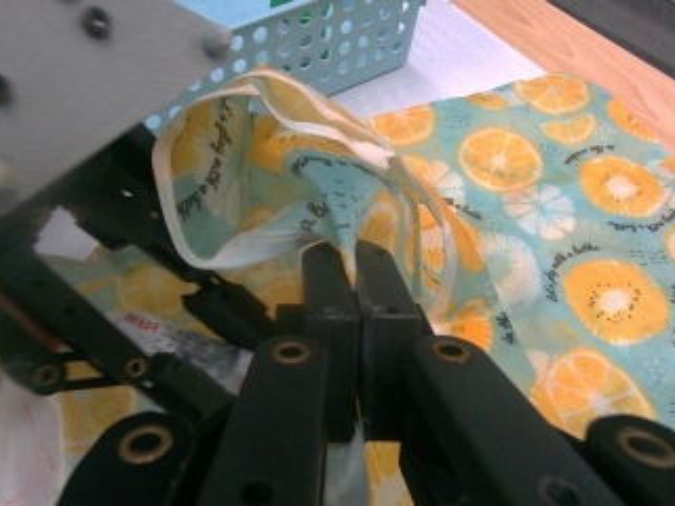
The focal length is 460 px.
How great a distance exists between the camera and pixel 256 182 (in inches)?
5.77

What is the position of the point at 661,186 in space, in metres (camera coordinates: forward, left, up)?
(0.283, -0.189, 0.039)

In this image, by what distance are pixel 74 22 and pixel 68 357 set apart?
0.279ft

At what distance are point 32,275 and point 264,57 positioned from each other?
0.208 m

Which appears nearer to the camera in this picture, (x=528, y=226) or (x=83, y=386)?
(x=83, y=386)

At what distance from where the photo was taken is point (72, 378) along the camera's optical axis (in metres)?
0.119

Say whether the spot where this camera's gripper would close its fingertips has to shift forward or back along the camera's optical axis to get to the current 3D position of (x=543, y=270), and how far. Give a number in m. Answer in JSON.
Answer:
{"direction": "forward", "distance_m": 0.141}

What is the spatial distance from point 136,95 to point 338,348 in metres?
0.060

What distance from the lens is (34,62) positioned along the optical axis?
73 mm

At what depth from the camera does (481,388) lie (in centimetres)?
6.5

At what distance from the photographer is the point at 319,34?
281 mm

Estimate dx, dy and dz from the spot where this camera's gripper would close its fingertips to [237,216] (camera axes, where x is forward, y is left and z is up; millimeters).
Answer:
(34, 32, 18)

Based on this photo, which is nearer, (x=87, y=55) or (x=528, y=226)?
(x=87, y=55)

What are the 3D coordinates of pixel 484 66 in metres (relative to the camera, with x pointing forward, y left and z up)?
(0.353, -0.110, 0.141)

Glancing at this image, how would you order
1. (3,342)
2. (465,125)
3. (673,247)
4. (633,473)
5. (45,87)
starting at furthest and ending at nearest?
(465,125)
(673,247)
(3,342)
(45,87)
(633,473)

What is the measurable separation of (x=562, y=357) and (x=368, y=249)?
0.160 meters

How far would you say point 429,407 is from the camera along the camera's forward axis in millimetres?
65

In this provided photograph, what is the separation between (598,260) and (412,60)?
0.654ft

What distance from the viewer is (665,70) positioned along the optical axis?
1330mm

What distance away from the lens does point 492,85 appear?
1.121 feet

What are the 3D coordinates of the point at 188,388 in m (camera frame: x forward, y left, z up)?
(0.113, 0.038, -0.034)

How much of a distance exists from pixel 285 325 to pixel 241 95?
0.227 ft

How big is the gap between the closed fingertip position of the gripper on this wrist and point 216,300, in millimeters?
45

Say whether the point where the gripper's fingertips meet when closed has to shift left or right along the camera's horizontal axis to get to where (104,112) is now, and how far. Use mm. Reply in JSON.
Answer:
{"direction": "left", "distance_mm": 42}

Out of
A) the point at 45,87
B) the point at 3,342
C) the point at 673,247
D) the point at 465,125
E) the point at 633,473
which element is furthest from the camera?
the point at 465,125

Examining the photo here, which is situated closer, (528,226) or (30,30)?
(30,30)

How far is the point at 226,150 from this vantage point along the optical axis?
5.31 inches
